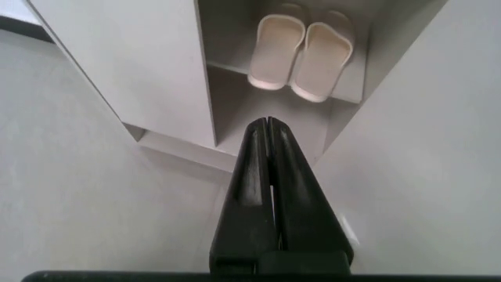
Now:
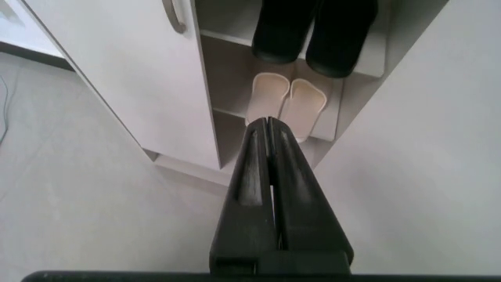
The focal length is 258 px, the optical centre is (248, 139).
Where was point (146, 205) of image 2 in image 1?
[128, 193]
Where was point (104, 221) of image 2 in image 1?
[77, 211]
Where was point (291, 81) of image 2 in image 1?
[307, 26]
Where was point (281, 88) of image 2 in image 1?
[293, 36]
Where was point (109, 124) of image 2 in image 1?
[87, 100]
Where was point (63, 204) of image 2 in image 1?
[29, 191]
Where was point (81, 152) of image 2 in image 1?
[53, 131]
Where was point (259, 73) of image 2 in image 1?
[266, 15]
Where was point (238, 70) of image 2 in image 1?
[239, 17]
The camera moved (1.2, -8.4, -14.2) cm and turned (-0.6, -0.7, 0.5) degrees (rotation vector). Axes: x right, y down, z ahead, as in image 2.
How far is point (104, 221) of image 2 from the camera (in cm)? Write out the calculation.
Same point in image 1: (77, 211)
Lens distortion: small
Without the rotation = (77, 211) rotated by (0.6, 0.7, -0.5) degrees = (83, 209)
Parallax in x = 83 − 104 = -21 px
Pixels from centre = 83 − 248 = -165 px
Depth = (focal length × move right − pixels from centre × move ahead) / parallax = (258 × 1.2 − (-165) × (-14.2)) / (-21) = (309.6 − 2343) / (-21) = -2033.4 / (-21) = 96.8 cm
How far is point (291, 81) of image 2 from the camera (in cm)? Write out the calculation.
Same point in image 1: (307, 26)
Lens distortion: small
Without the rotation = (307, 26) rotated by (0.6, 0.7, -0.5) degrees = (310, 22)
Parallax in y = 22 − 81 = -59 px
Pixels from centre = 22 − 139 = -117 px
Depth = (focal length × move down − pixels from centre × move ahead) / parallax = (258 × (-8.4) − (-117) × (-14.2)) / (-59) = (-2167.2 − 1661.4) / (-59) = -3828.6 / (-59) = 64.9 cm
